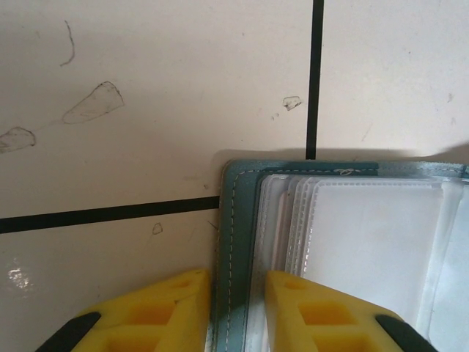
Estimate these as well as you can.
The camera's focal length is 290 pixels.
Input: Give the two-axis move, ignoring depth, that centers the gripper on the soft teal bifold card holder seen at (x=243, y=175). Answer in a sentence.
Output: For a straight-on approach to the soft teal bifold card holder, shift the end effector 0.2 centimeters right and 3.4 centimeters up.
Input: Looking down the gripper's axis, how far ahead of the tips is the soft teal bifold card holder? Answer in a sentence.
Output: The along-axis distance from the fingertips to the soft teal bifold card holder works out to 1.0 centimeters.
